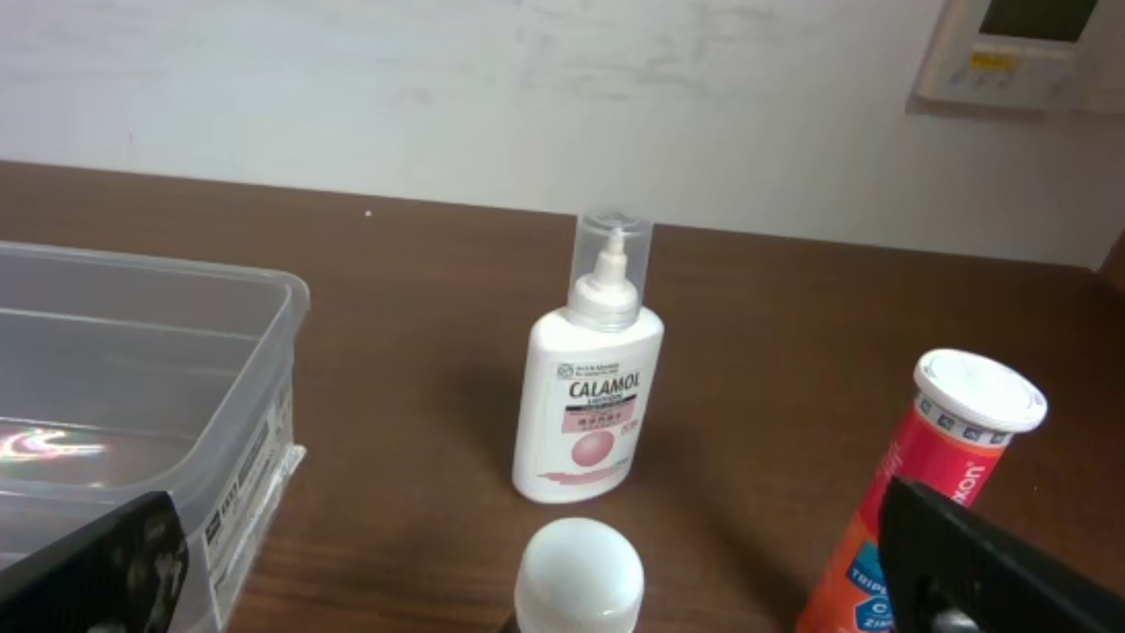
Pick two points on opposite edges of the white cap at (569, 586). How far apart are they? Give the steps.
True size ≈ 3.0 cm
Endpoints: (517, 586), (642, 586)
Apparent size = 642 - 517 = 125 px
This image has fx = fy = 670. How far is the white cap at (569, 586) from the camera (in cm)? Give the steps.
Distance from the camera = focal length * true size / apparent size = 670 * 3.0 / 125 = 16.1 cm
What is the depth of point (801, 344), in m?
0.470
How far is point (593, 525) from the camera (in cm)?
17.3
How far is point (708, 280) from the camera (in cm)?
54.2
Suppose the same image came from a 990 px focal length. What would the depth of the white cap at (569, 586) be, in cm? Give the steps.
Distance from the camera = focal length * true size / apparent size = 990 * 3.0 / 125 = 23.8 cm
